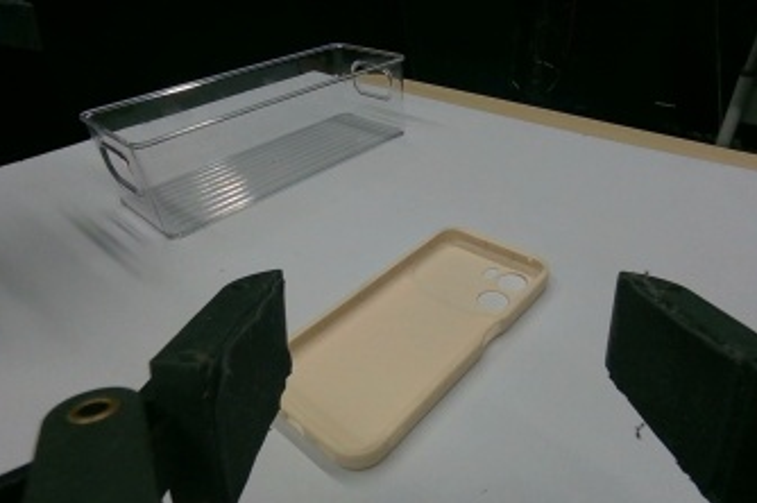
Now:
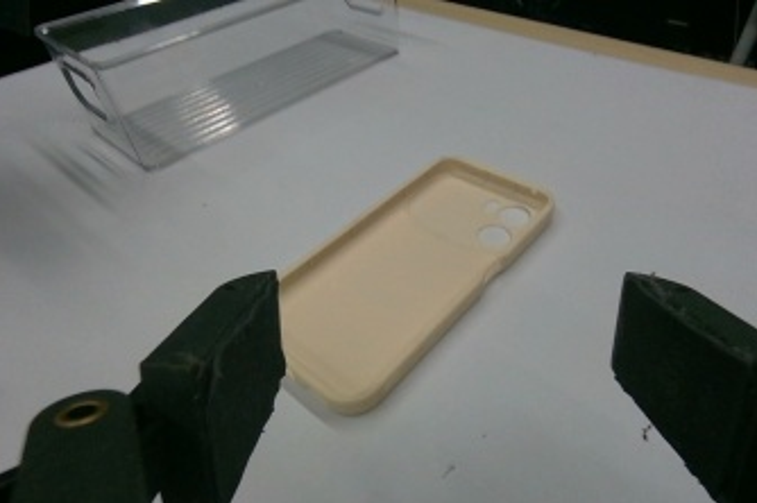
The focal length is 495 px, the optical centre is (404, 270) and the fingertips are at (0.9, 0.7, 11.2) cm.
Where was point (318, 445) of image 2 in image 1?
[324, 498]
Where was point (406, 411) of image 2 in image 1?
[410, 466]
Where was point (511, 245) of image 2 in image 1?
[508, 309]
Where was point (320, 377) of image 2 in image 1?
[328, 432]
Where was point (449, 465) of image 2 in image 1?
out of view
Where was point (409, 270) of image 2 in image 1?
[413, 332]
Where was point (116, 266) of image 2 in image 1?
[136, 321]
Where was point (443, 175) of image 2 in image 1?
[445, 244]
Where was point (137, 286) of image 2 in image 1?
[155, 344]
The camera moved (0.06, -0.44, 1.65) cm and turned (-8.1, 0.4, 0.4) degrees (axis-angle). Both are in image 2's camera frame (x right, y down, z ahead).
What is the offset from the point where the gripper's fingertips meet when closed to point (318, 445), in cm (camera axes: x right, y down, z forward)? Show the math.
Match in image 1: (324, 498)
Lens distortion: small
Without the rotation = (324, 498) rotated by (8.1, -0.4, -0.4) degrees = (326, 419)
Disparity in y = 419 - 445 = -26 px
Pixels from centre = 419 - 270 = 149 px
Depth = (focal length * move down - pixels from centre * move ahead) / disparity = (495 * (-0.44) - 149 * 1.65) / (-26) = (-217.8 - 245.85) / (-26) = -463.65 / (-26) = 17.8 cm
Right of the camera = (x - centre x) * depth / focal length = (318 - 404) * 17.8 / 495 = -3.1 cm
Down from the camera = (y - centre y) * depth / focal length = (445 - 270) * 17.8 / 495 = 6.3 cm
Offset = (right, down, depth) - fingertips = (-3.1, 6.3, 17.8) - (0.9, 0.7, 11.2) = (-4.0, 5.6, 6.6) cm
Is that point where the fingertips would close? no
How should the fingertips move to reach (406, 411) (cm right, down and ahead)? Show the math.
Match in image 1: (410, 466)
Lens distortion: small
Without the rotation = (410, 466) rotated by (8.1, -0.4, -0.4) degrees = (407, 389)
Disparity in y = 389 - 411 = -22 px
Pixels from centre = 389 - 270 = 119 px
Depth = (focal length * move down - pixels from centre * move ahead) / disparity = (495 * (-0.44) - 119 * 1.65) / (-22) = (-217.8 - 196.35) / (-22) = -414.15 / (-22) = 18.8 cm
Right of the camera = (x - centre x) * depth / focal length = (406 - 404) * 18.8 / 495 = 0.1 cm
Down from the camera = (y - centre y) * depth / focal length = (411 - 270) * 18.8 / 495 = 5.4 cm
Offset = (right, down, depth) - fingertips = (0.1, 5.4, 18.8) - (0.9, 0.7, 11.2) = (-0.8, 4.7, 7.6) cm
Is that point where the fingertips would close? no
